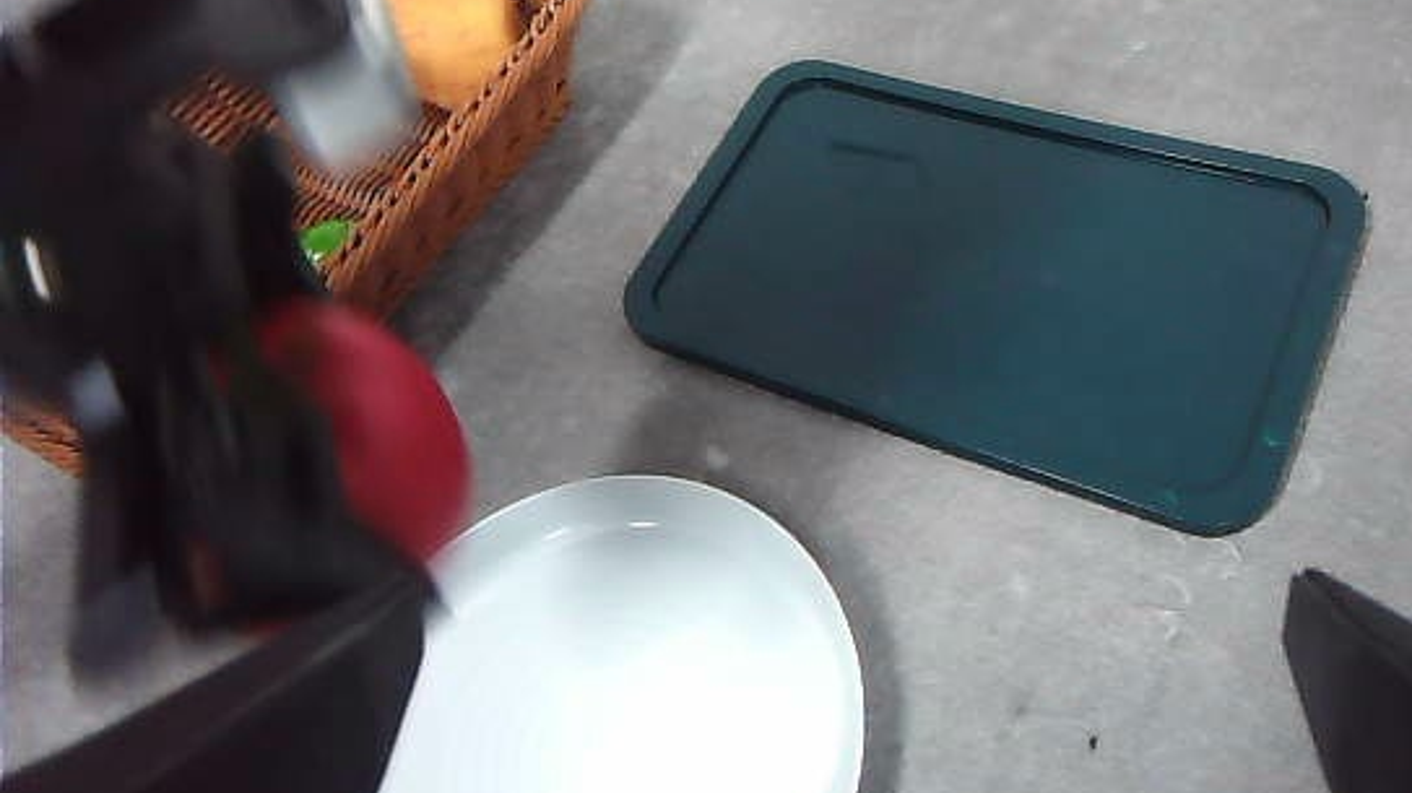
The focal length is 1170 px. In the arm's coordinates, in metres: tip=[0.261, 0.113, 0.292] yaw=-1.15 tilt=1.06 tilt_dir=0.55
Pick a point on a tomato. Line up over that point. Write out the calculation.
Tomato: at (378, 425)
Going straight down, the gripper lands: below the image
Offset right in the image ≈ -0.133 m
Offset up in the image ≈ 0.099 m
Image right, in the arm's axes = (cos(yaw), sin(yaw)) = (cos(-1.15), sin(-1.15)) = (0.408, -0.913)
Image up, in the arm's axes = (-sin(yaw), cos(yaw)) = (0.913, 0.408)
Move = offset right × image right + offset up × image up = -0.133 × (0.408, -0.913) + 0.099 × (0.913, 0.408) = (0.036, 0.162) m
Goal = tip + move = (0.261, 0.113) + (0.036, 0.162) = (0.297, 0.275) m
Distance to move = √(0.036² + 0.162²) = 0.166 m
Lined up before moving (within 0.02 m)? 0.166 ≥ 0.02, so no
